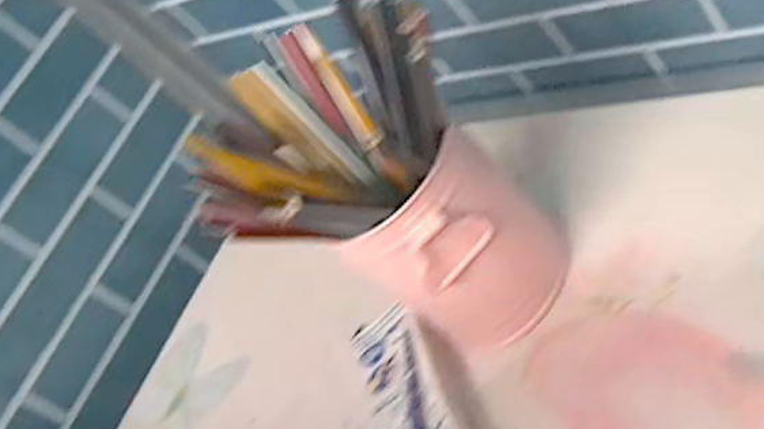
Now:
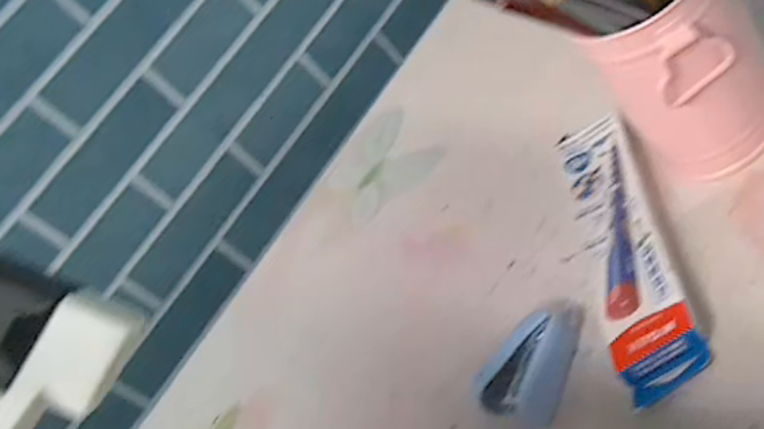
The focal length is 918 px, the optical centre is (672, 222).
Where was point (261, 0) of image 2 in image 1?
[39, 242]
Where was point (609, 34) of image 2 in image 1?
[357, 236]
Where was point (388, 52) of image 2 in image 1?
[192, 263]
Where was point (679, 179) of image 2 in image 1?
[472, 353]
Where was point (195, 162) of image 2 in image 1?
out of view
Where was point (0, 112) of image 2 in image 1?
out of view
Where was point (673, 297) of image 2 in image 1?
out of view
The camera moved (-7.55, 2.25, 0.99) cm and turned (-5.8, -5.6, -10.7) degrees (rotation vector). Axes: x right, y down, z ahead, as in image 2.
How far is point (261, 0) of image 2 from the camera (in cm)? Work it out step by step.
Match in image 1: (39, 242)
Lens distortion: small, but non-square pixels can throw off triangulation
Depth by eye ≈ 74.4 cm
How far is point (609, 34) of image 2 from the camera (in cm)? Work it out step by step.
Match in image 1: (357, 236)
Lens distortion: small, but non-square pixels can throw off triangulation
Depth by eye ≈ 46.5 cm
